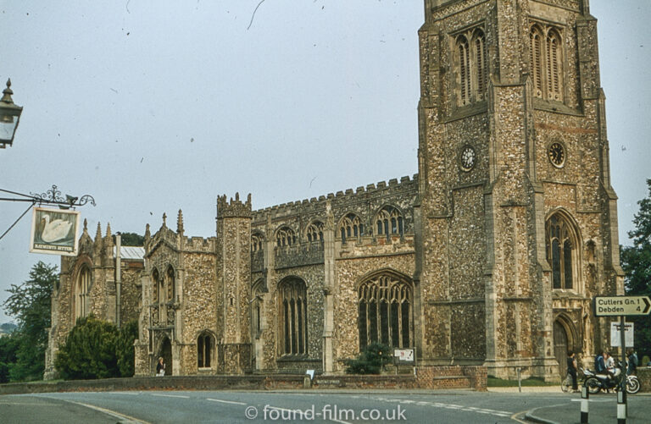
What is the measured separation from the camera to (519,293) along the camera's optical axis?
122 ft

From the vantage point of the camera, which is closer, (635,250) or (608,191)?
(608,191)

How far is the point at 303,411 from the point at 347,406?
178cm

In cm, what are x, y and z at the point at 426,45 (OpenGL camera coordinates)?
(468, 771, -4256)

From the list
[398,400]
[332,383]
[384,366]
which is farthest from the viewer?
[384,366]

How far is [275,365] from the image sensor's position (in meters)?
44.0

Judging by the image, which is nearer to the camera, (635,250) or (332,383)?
(332,383)

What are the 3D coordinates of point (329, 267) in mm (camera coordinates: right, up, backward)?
(169, -2444, -40875)

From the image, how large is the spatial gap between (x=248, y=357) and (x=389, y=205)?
34.3 ft

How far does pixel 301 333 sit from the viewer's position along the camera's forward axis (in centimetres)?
4344

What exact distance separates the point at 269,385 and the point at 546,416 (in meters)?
15.6

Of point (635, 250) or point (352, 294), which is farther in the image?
point (635, 250)

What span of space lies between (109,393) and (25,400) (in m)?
6.73

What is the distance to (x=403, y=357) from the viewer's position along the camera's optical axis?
34938mm

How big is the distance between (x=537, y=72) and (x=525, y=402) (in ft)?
68.3

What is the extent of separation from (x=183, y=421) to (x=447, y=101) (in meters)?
27.0

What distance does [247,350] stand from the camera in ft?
150

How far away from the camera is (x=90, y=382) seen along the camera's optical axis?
41.0 metres

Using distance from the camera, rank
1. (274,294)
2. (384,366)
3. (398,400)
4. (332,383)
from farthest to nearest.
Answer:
(274,294), (384,366), (332,383), (398,400)

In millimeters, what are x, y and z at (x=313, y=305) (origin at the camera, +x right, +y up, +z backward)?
(-566, -4292, -42406)

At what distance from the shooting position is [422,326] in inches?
1569

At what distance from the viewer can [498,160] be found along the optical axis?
3847 centimetres

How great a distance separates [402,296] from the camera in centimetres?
4088
